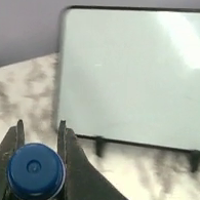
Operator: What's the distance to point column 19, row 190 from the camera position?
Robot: About 8.8 centimeters.
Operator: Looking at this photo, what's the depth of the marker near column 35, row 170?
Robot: Around 9.6 centimeters.
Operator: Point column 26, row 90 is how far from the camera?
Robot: Looks like 77.2 centimeters.
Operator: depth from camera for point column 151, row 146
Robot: The camera is 62.7 centimeters from point column 151, row 146.
